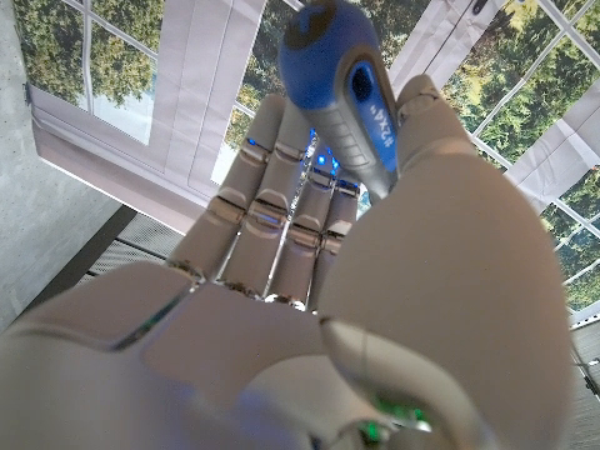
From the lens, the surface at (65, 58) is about 0.60 m away.
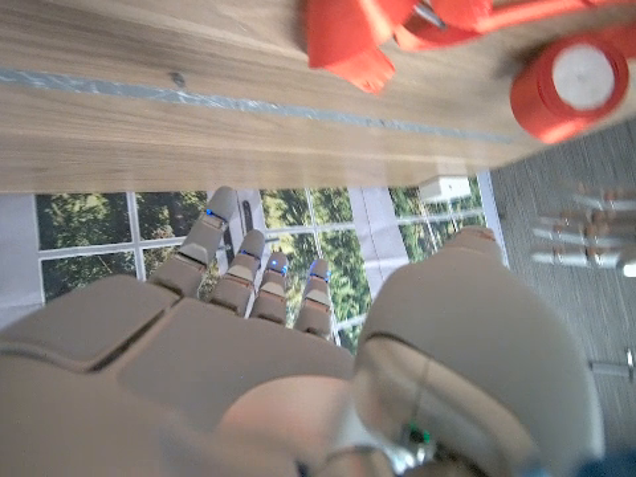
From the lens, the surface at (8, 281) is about 0.37 m away.
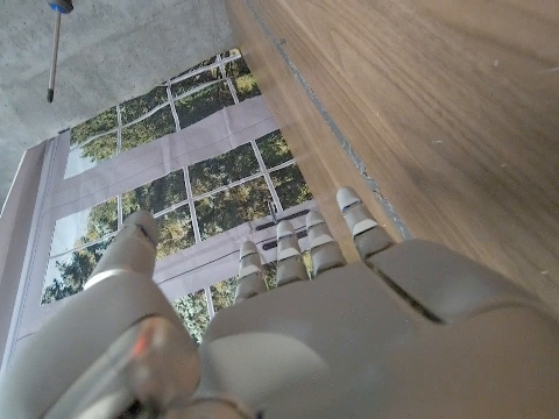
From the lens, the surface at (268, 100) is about 0.71 m away.
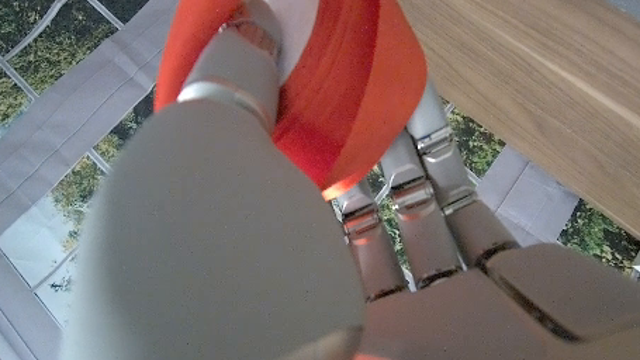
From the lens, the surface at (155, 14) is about 0.69 m away.
